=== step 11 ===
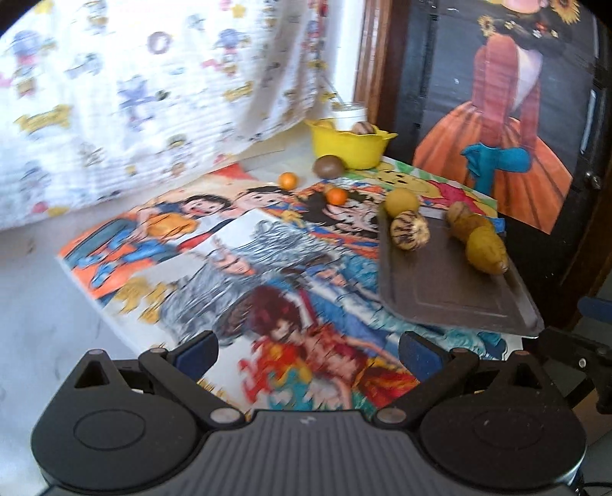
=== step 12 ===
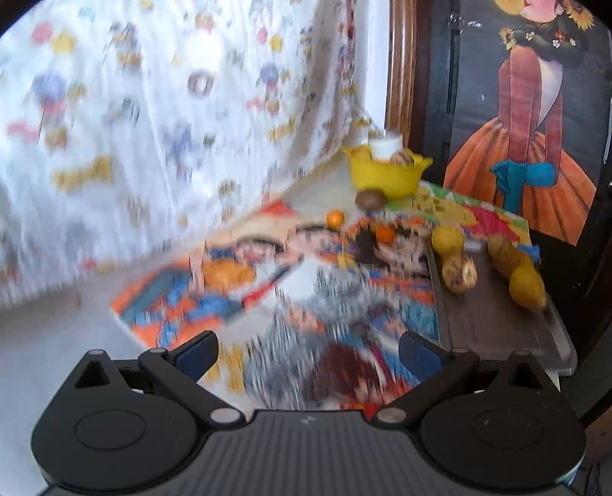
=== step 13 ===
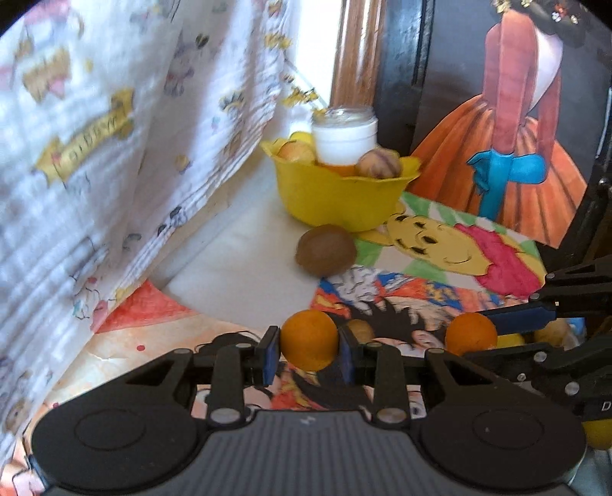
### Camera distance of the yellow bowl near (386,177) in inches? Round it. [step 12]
23 inches

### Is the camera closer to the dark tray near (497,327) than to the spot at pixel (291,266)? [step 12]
yes

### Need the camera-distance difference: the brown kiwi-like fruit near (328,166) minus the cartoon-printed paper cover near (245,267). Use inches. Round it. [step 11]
10 inches

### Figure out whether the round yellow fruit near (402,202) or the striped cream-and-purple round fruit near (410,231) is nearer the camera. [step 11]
the striped cream-and-purple round fruit

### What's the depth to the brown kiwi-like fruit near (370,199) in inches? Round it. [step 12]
22 inches

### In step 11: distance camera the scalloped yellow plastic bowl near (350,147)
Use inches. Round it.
22 inches

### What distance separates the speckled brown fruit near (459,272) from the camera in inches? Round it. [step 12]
13 inches

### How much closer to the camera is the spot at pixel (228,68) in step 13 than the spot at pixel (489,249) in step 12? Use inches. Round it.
8 inches

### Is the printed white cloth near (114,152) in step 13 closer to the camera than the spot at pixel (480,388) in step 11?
no

